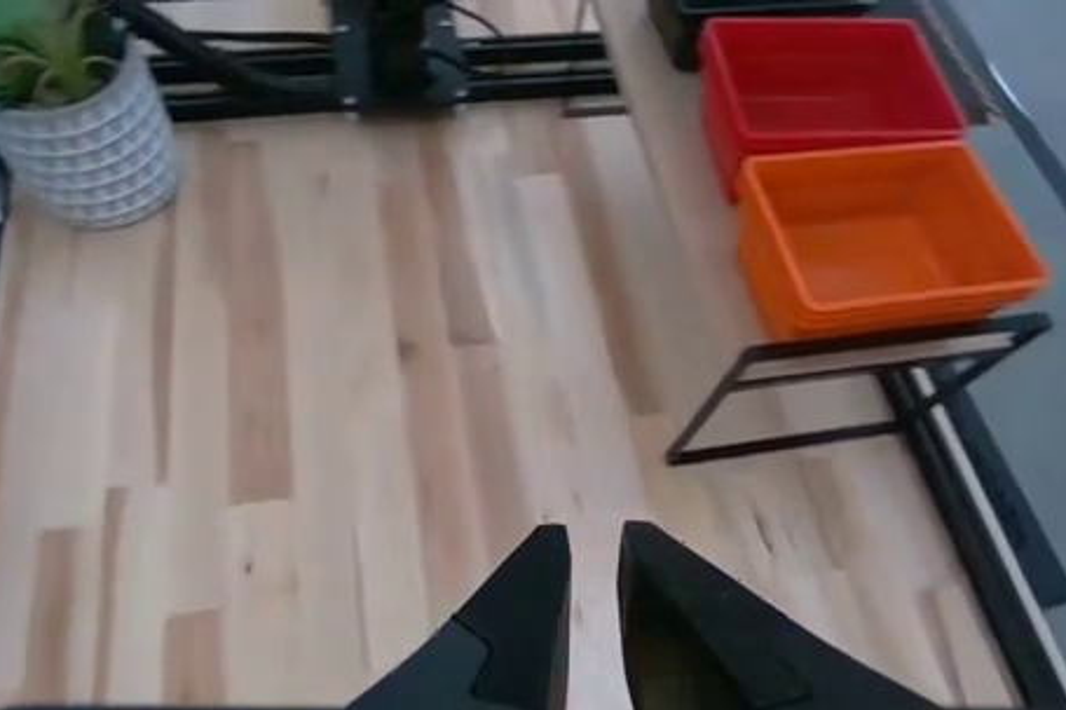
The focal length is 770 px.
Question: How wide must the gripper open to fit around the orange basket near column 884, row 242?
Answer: 0.159 m

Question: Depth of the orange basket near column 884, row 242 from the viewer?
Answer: 0.502 m

